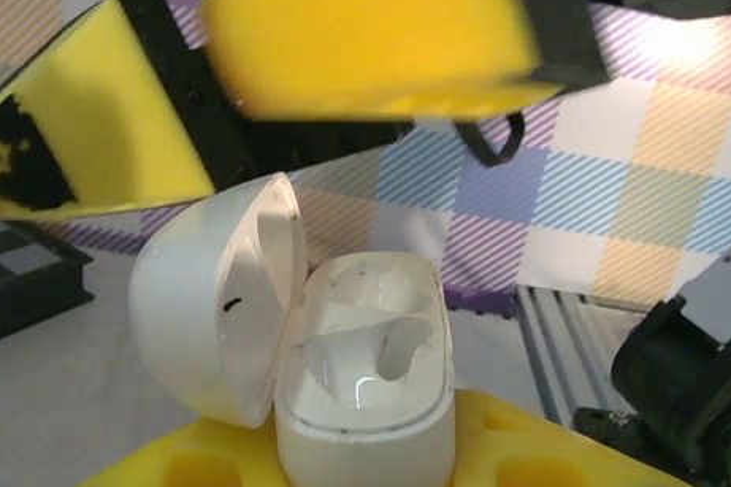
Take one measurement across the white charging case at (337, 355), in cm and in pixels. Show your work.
True size: about 3.1 cm
Edges: (258, 426), (434, 269)
Size in pixels = sqrt((434 - 258)^2 + (426 - 269)^2) = 236 px
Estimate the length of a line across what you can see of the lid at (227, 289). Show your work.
True size: about 2.0 cm
Edges: (134, 263), (290, 307)
Size in pixels = sqrt((290 - 134)^2 + (307 - 263)^2) = 162 px
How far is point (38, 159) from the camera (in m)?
0.133
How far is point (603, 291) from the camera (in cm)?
71.8
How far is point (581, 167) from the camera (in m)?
0.669
